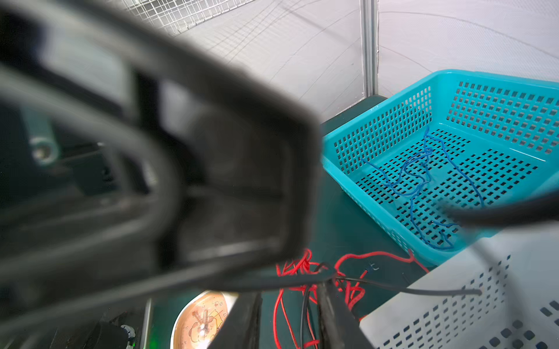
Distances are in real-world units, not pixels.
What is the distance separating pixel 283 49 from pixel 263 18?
76 mm

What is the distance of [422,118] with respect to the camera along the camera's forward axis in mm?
441

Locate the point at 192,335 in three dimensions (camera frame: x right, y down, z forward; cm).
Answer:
(-13.6, 21.9, 27.4)

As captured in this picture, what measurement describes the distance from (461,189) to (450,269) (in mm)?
223

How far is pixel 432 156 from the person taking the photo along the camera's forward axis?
404mm

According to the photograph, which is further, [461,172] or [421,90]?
[421,90]

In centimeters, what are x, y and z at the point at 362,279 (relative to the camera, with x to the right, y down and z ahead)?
(10.5, 15.1, 28.6)

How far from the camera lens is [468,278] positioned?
0.170m

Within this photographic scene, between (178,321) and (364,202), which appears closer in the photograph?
(364,202)

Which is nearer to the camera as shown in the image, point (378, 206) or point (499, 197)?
point (378, 206)

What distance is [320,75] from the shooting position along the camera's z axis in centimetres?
57.7

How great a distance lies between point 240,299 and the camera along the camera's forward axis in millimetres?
73

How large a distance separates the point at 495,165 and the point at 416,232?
7.77 inches

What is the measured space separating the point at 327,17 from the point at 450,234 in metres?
0.525

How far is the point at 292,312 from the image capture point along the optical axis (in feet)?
0.929

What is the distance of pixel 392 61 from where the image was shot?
0.559m

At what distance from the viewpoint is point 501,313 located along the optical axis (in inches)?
8.34

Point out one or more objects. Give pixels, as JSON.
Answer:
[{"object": "black cable", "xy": [423, 291]}]
